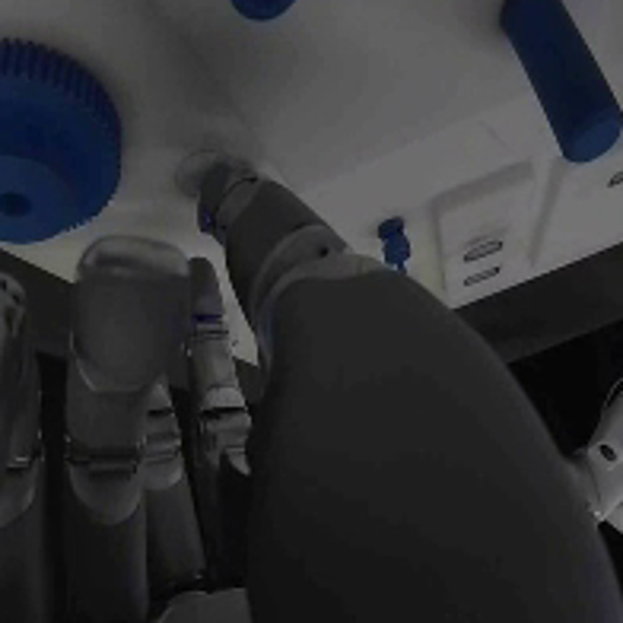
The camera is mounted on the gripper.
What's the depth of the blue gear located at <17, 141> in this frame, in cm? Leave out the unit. 8.9
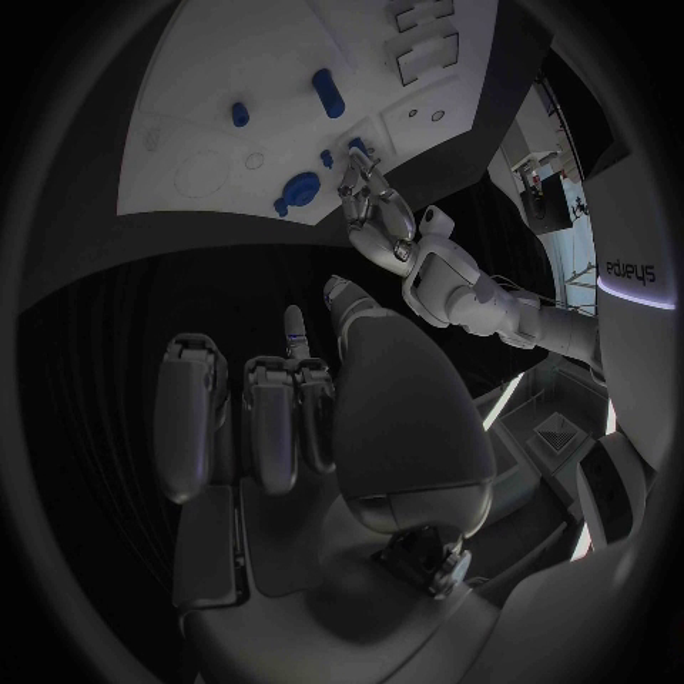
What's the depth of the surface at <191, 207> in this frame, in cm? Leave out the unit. 17.4
